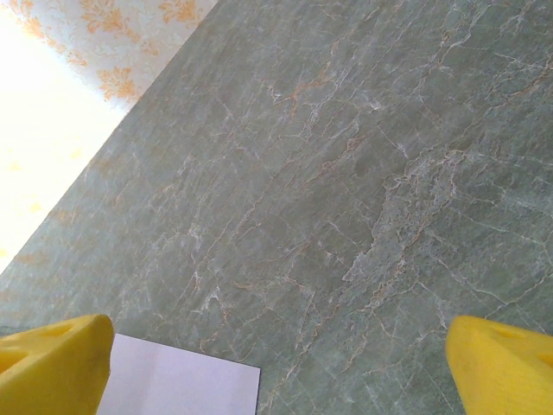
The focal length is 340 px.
hand lateral shift for the paper at <156, 379>: left by 0.100 metres
the paper at <156, 379> offset from fingertips along pointing direction: 0.113 metres
the paper at <156, 379> vertical alignment error from the gripper axis, hand camera: down by 0.173 metres
